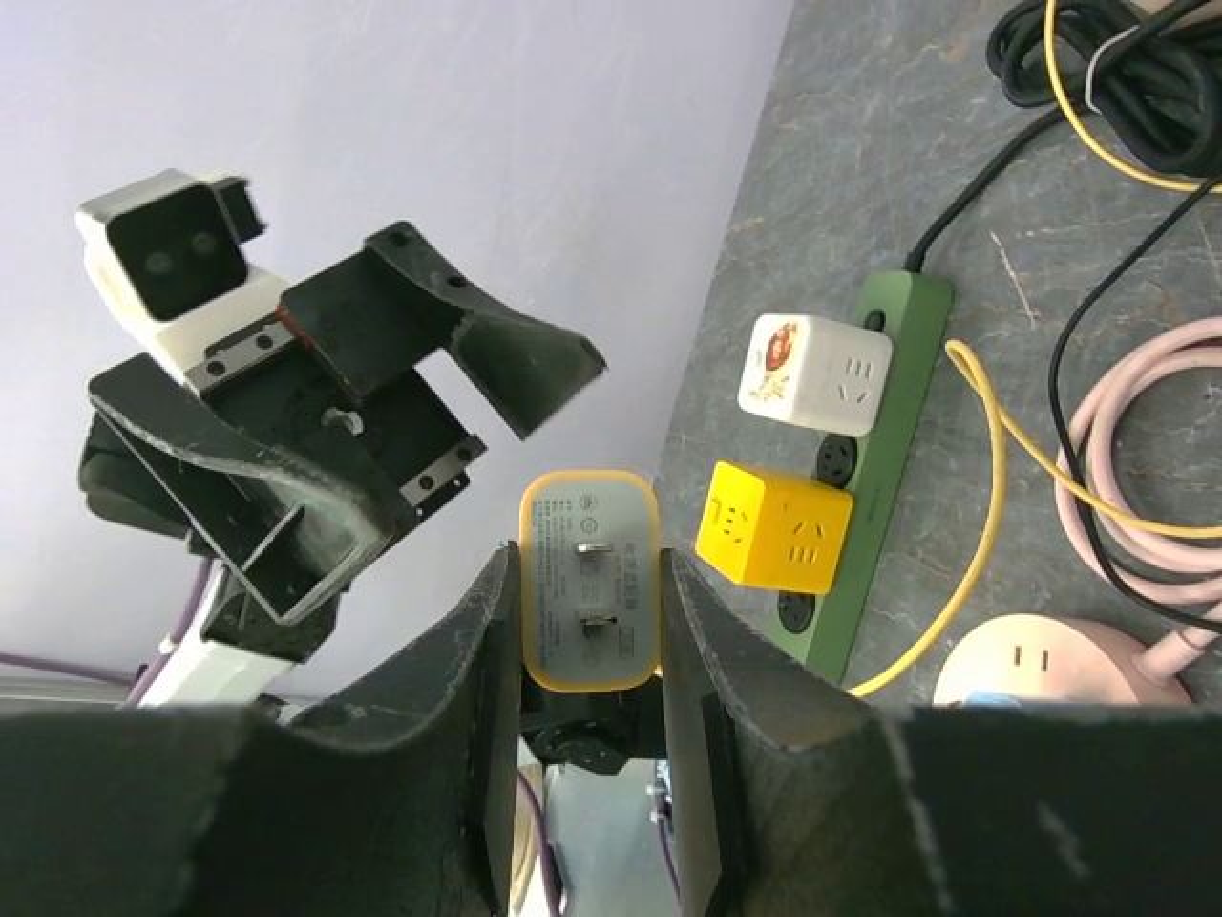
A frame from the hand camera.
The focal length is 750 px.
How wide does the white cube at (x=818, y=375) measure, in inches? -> about 3.0in
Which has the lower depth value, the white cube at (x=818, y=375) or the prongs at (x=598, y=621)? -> the prongs
